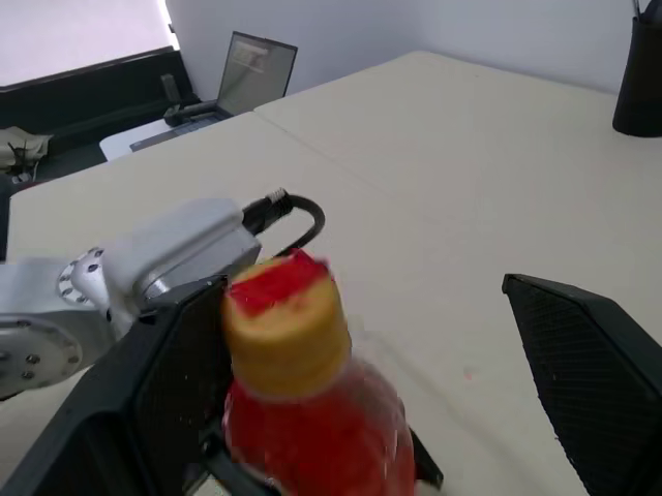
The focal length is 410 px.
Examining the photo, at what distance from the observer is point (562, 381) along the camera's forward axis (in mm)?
79

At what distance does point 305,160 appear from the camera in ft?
1.79

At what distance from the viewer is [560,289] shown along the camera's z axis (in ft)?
0.27

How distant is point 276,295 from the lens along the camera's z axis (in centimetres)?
9.2

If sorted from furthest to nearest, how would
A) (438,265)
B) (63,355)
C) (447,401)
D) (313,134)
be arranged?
(313,134)
(438,265)
(447,401)
(63,355)

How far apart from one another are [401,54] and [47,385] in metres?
0.89

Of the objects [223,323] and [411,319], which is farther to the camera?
[411,319]

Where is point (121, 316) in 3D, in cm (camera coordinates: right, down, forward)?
(-7.1, 2.4, 14.1)

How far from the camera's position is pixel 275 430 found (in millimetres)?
99

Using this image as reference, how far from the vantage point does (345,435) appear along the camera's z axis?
10.2 cm

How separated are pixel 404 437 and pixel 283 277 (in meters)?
0.07

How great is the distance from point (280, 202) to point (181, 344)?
0.345 ft

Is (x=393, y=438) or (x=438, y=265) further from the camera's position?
(x=438, y=265)

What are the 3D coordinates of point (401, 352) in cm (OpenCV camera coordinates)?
(5.5, 7.7, 29.9)

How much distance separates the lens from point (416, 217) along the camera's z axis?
42.0 cm

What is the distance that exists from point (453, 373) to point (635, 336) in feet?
0.75

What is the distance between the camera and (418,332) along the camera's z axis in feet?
1.02
